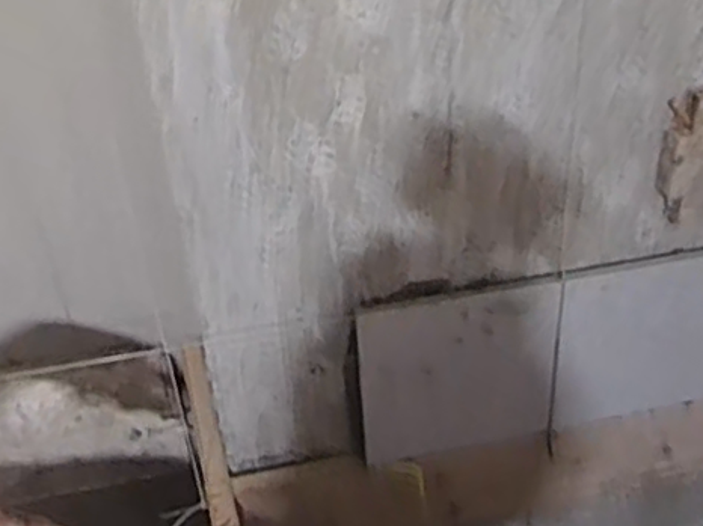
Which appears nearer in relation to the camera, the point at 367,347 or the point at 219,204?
the point at 219,204

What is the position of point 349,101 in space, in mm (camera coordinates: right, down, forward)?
(-1, -98, 534)

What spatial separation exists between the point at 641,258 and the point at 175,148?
34.6 cm

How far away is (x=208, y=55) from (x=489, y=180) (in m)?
0.200

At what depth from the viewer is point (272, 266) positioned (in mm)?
593

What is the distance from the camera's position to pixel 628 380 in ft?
2.243

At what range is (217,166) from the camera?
1.788ft

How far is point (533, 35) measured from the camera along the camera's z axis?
53.6cm

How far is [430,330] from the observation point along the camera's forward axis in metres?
0.612

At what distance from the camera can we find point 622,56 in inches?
21.95

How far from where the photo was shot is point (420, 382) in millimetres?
634

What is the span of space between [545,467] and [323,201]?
31.4 centimetres

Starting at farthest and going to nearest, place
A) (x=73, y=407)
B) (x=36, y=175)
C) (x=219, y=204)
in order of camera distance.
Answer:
1. (x=73, y=407)
2. (x=36, y=175)
3. (x=219, y=204)

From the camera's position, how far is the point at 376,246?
59.6cm

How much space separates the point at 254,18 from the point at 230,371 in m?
0.259

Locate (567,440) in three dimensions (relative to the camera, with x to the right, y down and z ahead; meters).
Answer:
(0.177, 0.146, 0.709)

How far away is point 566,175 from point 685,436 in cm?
29.5

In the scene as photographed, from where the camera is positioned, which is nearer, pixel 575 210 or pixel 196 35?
pixel 196 35

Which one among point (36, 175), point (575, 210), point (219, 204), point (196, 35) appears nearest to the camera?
point (196, 35)

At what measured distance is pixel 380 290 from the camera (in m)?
0.614

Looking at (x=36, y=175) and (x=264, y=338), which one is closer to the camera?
(x=264, y=338)

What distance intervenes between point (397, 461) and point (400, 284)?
15.1cm

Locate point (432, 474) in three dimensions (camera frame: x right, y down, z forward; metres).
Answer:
(0.064, 0.168, 0.693)
